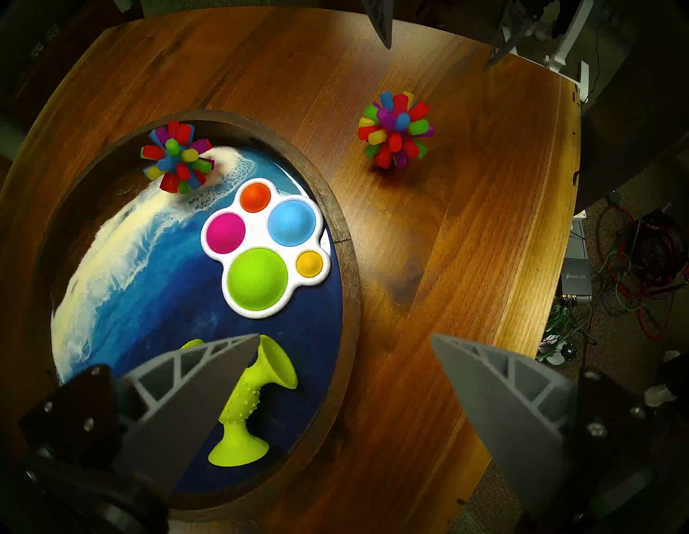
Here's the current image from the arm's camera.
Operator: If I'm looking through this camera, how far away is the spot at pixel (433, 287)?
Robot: 25.1 centimetres
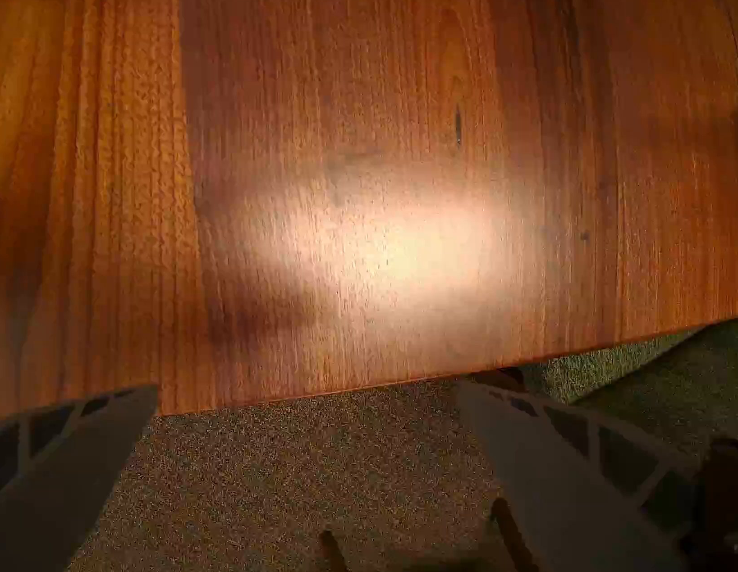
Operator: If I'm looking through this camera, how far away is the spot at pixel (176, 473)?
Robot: 95.2 centimetres
